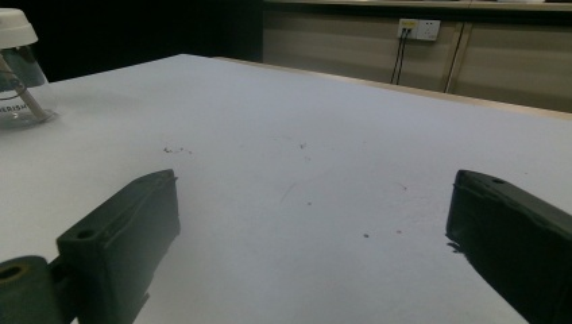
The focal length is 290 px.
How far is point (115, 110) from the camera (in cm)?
37.9
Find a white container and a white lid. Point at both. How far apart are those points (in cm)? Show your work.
White container: pixel (26, 95), depth ≈ 32.3 cm
White lid: pixel (16, 30), depth ≈ 30.0 cm
Gap across the image ≈ 6.2 cm
Depth gap = 32.3 - 30.0 = 2.3 cm
Straight-line distance = sqrt(gap across the image^2 + depth gap^2) = sqrt(6.2^2 + 2.3^2) = 6.6 cm
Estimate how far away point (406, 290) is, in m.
0.154
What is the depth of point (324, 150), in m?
0.284
